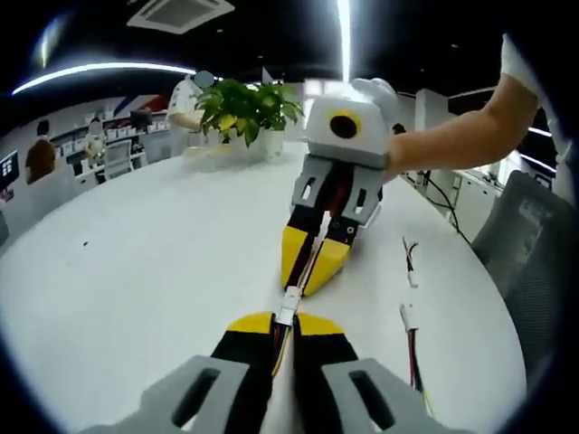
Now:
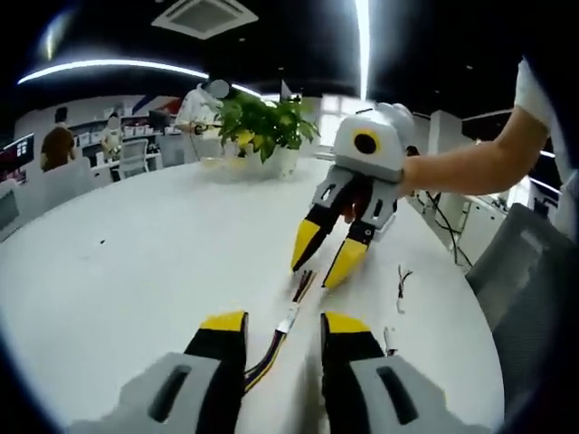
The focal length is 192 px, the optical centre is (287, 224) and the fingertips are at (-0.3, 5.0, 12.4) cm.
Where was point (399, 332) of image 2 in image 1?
[415, 308]
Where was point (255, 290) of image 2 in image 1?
[248, 281]
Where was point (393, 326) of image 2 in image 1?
[410, 302]
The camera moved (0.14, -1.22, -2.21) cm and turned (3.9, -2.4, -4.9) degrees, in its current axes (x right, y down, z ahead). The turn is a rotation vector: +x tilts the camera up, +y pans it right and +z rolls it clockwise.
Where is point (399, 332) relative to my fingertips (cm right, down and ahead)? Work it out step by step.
Same point in image 1: (415, 308)
Lens distortion: large, but it has little effect on this depth
With the camera's turn undone = (415, 308) rotated by (-3.9, 2.4, 4.9) degrees = (423, 339)
Shift in x = 423 - 399 = 24 px
Pixels from centre = 423 - 287 = 136 px
Depth = (focal length × move right - pixels from centre × move ahead) / shift = (192 × 0.14 - 136 × (-2.21)) / 24 = (26.88 - (-300.56)) / 24 = 327.44 / 24 = 13.6 cm
Right of the camera ≈ 10.5 cm
Down from the camera ≈ 10.1 cm
From the fingertips = (right, down, depth) - fingertips = (10.5, 10.1, 13.6) - (-0.3, 5.0, 12.4) = (10.8, 5.1, 1.2) cm
Would closing now pinch that exact spot? no
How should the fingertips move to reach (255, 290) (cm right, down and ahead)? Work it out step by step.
Same point in image 1: (248, 281)
Lens distortion: small
With the camera's turn undone = (248, 281) rotated by (-3.9, 2.4, 4.9) degrees = (250, 292)
Shift in x = 250 - 255 = -5 px, too small to triangulate
Estimated depth ≈ 18.5 cm
Right of the camera ≈ -3.2 cm
Down from the camera ≈ 6.7 cm
From the fingertips = (right, down, depth) - fingertips = (-3.2, 6.7, 18.5) - (-0.3, 5.0, 12.4) = (-2.9, 1.7, 6.1) cm
Would closing now pinch that exact spot? no
